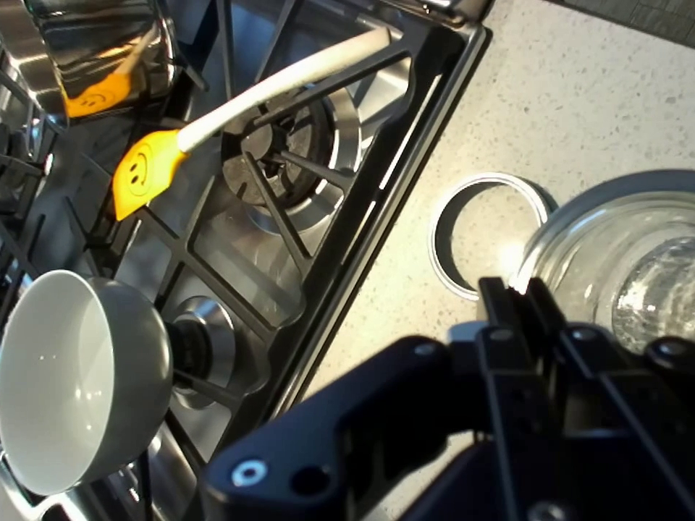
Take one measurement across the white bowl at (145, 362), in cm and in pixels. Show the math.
Real span: about 16.1 cm
Edges: (71, 488), (97, 278)
Span in the image = sqrt((97 - 71)^2 + (488 - 278)^2) = 212 px
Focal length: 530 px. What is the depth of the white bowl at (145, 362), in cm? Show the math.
Distance = focal length * real span / span in the image = 530 * 16.1 / 212 = 40.2 cm
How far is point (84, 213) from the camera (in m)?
0.57
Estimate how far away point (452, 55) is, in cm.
37.0
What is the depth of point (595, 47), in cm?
33.8
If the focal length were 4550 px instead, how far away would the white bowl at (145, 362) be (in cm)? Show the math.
Distance = focal length * real span / span in the image = 4550 * 16.1 / 212 = 345.5 cm
